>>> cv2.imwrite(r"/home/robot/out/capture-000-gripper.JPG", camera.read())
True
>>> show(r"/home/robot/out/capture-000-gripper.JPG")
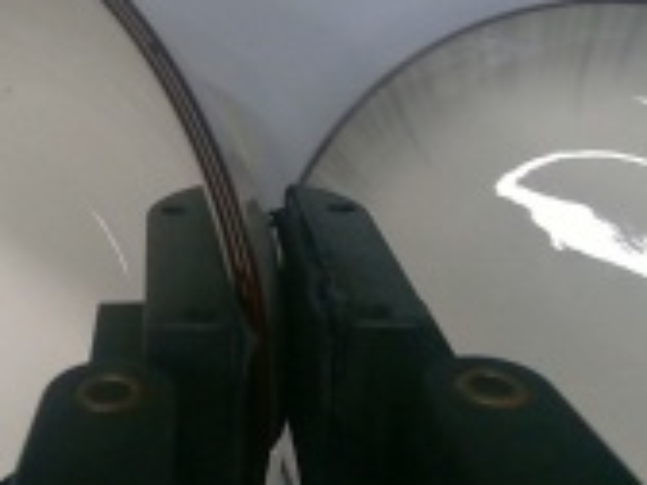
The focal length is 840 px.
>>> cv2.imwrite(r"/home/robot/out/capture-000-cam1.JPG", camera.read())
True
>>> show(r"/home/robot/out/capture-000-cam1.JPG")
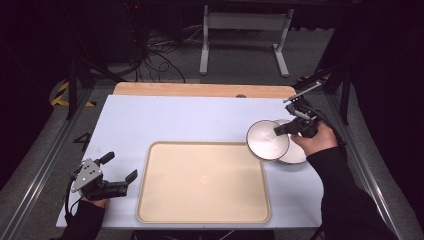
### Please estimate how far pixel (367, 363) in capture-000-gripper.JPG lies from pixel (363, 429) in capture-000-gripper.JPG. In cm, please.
0.6 cm

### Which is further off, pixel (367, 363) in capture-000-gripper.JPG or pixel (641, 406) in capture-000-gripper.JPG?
pixel (641, 406) in capture-000-gripper.JPG

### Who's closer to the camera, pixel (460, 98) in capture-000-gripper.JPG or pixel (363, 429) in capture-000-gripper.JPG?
pixel (363, 429) in capture-000-gripper.JPG

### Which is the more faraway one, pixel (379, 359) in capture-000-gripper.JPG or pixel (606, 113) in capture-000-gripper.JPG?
pixel (606, 113) in capture-000-gripper.JPG

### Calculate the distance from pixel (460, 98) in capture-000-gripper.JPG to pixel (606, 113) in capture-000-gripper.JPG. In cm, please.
4.1 cm

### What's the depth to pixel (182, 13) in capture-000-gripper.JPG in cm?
26.1 cm

